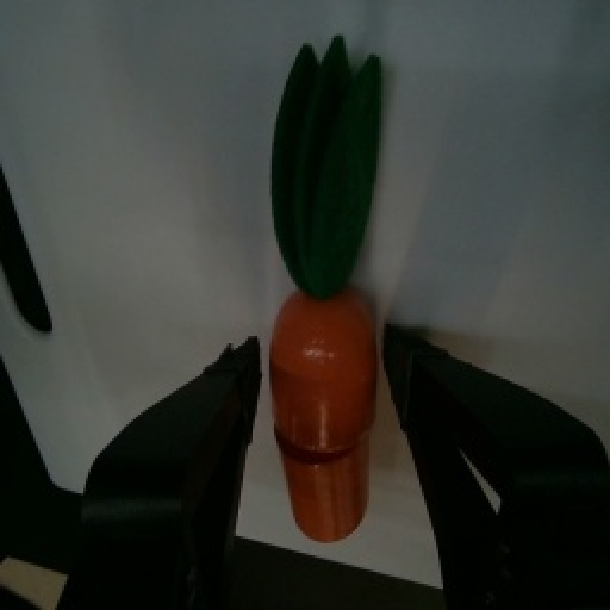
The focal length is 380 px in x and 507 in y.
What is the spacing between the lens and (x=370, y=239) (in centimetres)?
11.3

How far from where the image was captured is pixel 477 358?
120 mm

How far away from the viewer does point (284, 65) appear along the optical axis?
9.9 cm
